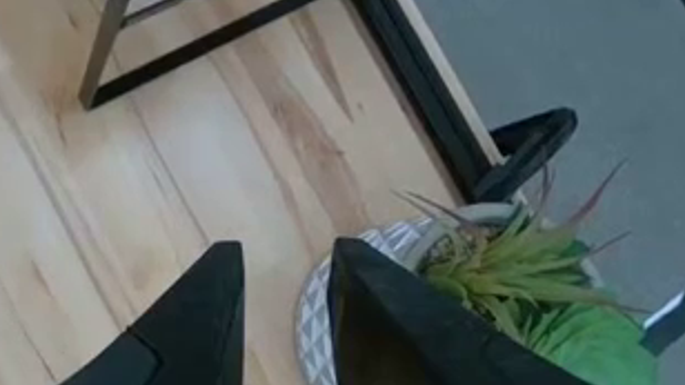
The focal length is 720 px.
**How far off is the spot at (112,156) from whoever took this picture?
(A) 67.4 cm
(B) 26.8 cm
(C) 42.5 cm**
(C) 42.5 cm

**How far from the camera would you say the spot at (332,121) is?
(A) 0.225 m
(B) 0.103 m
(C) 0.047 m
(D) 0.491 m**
(D) 0.491 m

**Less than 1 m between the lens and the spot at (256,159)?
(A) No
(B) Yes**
(B) Yes

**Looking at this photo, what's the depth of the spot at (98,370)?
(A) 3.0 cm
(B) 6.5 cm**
(B) 6.5 cm

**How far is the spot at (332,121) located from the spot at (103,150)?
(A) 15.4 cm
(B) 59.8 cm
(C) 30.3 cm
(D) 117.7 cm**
(A) 15.4 cm

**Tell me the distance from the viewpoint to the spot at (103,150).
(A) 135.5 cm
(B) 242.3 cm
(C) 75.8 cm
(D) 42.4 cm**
(D) 42.4 cm

